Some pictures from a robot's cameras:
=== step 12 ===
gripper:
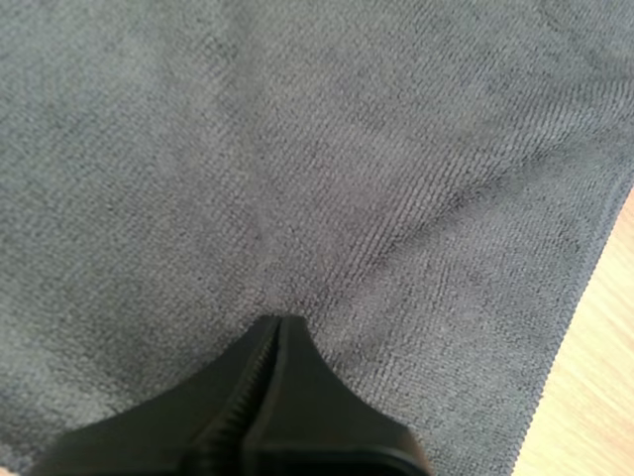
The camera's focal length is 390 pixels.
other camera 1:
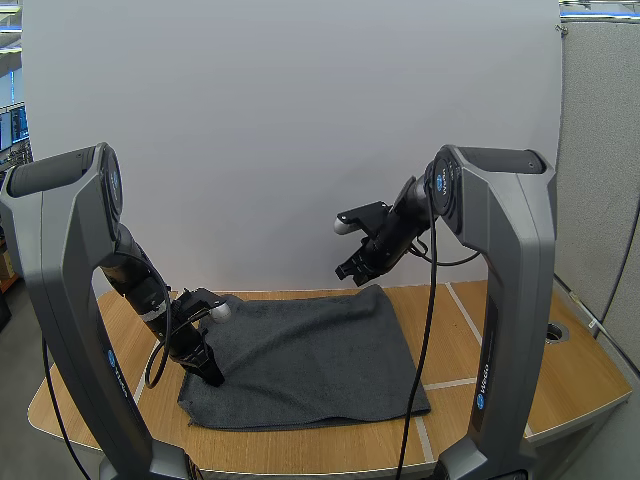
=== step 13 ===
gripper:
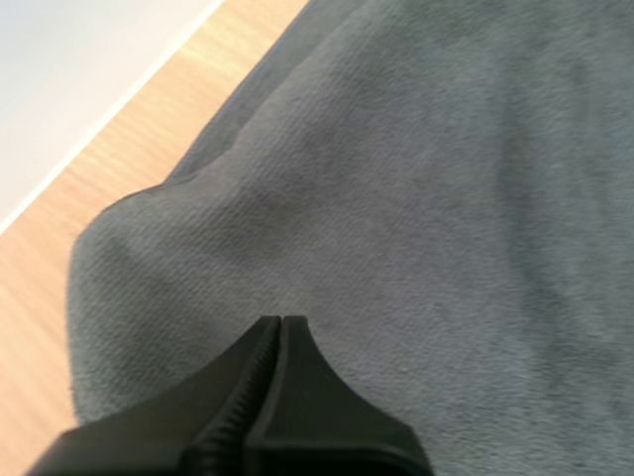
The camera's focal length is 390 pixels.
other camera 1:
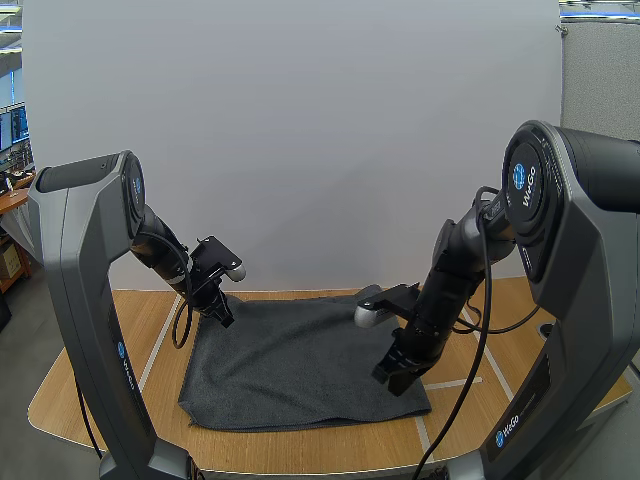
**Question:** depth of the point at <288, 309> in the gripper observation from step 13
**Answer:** 14.3 centimetres.

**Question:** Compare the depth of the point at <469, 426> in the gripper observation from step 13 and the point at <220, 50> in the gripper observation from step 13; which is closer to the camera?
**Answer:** The point at <469, 426> in the gripper observation from step 13.

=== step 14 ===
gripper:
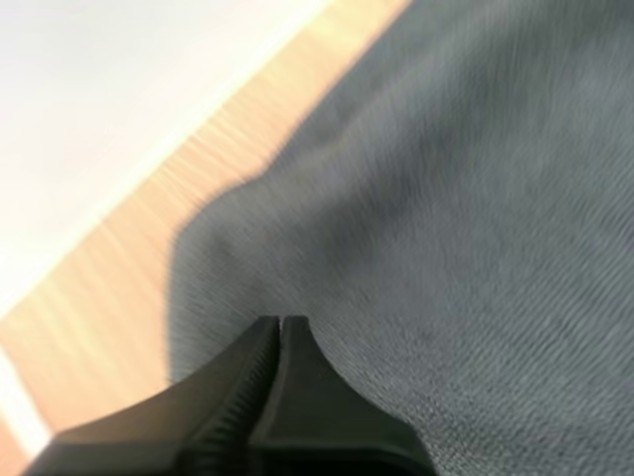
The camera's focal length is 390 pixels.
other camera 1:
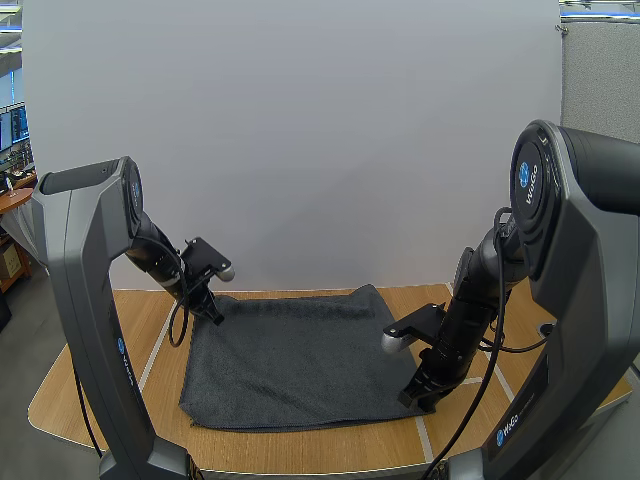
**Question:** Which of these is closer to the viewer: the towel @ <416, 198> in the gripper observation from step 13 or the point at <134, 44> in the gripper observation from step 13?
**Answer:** The towel @ <416, 198> in the gripper observation from step 13.

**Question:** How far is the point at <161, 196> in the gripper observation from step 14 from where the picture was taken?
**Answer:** 14.6 centimetres.

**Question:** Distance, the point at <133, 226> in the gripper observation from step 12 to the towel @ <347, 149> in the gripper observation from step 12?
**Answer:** 7.4 centimetres.

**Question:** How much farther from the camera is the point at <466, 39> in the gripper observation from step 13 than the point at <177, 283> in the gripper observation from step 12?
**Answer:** 5.0 centimetres.

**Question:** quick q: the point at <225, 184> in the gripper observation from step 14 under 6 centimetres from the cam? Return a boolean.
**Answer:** False

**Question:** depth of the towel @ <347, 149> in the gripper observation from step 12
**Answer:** 13.5 centimetres.

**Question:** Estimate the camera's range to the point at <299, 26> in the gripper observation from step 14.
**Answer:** 15.1 centimetres.

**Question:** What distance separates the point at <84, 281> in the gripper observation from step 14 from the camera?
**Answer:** 14.4 centimetres.

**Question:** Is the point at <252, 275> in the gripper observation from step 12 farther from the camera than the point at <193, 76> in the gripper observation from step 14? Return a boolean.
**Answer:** False

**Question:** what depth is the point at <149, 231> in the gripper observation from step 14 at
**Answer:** 14.4 centimetres.

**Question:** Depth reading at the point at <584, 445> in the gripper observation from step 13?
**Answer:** 13.0 centimetres.

